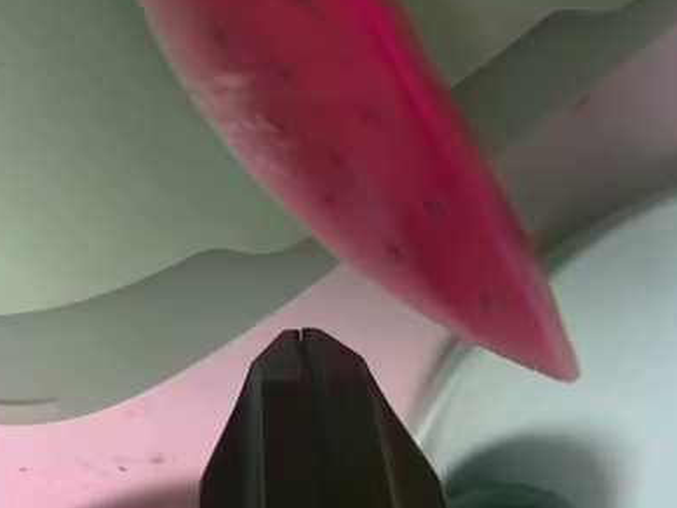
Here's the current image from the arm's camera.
**Which one is more distant from the lens: point (543, 484) or point (335, 467)?**
Point (543, 484) is farther.

**How far does point (663, 387) lie from the point of view of this shot?**
Depth: 0.235 meters.

**How far is point (30, 265) from point (279, 280)?**
About 0.067 meters, straight-line.

**What's the depth of point (453, 444) in this frame?**
About 0.219 meters.

**What's the range from the camera to point (279, 280)?**
Maybe 0.191 meters.

